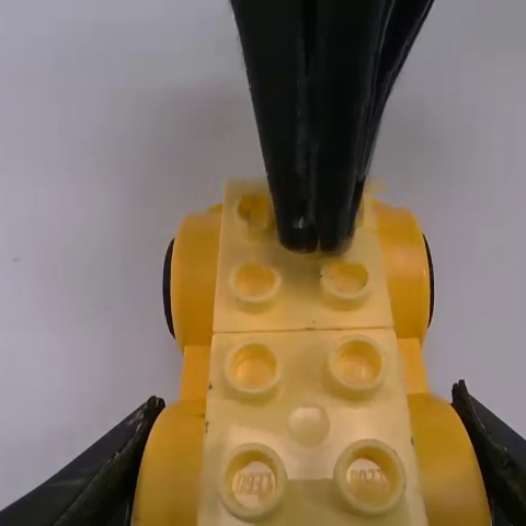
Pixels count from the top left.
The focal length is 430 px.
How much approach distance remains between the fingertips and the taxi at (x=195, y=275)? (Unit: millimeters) 11 mm
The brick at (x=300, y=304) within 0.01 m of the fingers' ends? no
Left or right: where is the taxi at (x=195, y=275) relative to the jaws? left
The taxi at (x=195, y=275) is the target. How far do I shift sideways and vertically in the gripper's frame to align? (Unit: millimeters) 21 mm to the left, then 31 mm up
